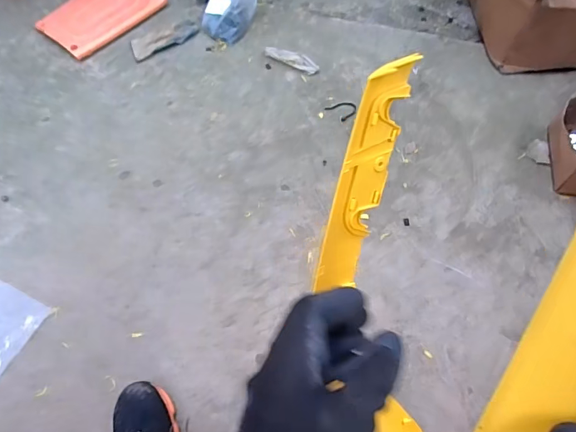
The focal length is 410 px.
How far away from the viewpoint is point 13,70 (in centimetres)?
117.2

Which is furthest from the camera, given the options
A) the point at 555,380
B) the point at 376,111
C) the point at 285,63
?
the point at 285,63

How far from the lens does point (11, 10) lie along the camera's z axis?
1.255 meters

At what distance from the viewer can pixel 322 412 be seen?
0.185 meters

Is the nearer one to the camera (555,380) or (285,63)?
(555,380)

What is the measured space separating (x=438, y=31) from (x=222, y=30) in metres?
0.618

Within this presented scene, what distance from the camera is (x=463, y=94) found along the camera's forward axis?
1.008 meters

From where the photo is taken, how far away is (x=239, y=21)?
3.842ft

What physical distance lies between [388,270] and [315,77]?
56.1 cm

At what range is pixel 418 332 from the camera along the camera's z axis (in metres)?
0.760

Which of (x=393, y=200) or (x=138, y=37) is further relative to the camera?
(x=138, y=37)

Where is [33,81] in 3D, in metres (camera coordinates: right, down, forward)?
(-0.734, -0.389, 1.168)

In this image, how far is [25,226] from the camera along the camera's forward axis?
0.905 meters

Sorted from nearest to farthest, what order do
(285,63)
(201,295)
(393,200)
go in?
(201,295)
(393,200)
(285,63)

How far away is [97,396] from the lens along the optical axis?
0.718 metres

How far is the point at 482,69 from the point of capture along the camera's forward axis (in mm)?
1048

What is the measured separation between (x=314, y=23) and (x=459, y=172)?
2.079 feet

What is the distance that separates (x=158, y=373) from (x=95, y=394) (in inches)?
4.48

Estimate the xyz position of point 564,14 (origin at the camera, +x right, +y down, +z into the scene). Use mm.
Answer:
(619, -452, 910)

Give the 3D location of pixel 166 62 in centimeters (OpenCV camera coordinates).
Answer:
(-34.2, -43.4, 114.3)

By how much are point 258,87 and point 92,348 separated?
0.723m

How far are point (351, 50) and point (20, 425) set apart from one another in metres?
1.126

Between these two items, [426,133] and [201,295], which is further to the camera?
[426,133]
